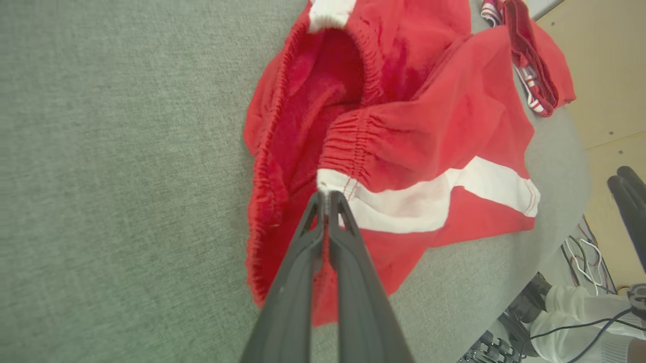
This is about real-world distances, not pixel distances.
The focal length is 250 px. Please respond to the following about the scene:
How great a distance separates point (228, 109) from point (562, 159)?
446 millimetres

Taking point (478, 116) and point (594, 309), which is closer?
point (478, 116)

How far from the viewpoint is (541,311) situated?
69.5 centimetres

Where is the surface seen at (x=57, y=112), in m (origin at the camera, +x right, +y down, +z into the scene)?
(-0.123, -0.036, 0.106)

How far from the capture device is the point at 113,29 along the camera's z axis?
0.125 m

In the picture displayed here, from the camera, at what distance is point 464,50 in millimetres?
157

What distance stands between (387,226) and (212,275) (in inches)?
3.73

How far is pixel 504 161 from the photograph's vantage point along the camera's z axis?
0.248m

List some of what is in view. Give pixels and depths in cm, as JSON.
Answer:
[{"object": "waistband", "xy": [353, 146], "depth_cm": 12.3}]

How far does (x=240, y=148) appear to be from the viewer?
13.8 centimetres

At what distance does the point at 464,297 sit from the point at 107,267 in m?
0.242

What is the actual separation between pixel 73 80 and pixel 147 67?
0.033 meters

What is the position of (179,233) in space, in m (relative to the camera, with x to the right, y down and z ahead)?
(-0.070, 0.021, 0.117)

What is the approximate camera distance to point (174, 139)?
0.124 metres

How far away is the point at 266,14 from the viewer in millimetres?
171

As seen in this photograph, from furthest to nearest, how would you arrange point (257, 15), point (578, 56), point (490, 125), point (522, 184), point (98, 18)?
point (578, 56) > point (522, 184) > point (490, 125) > point (257, 15) > point (98, 18)

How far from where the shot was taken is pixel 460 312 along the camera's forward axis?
0.652 feet

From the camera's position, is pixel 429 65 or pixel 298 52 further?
pixel 429 65
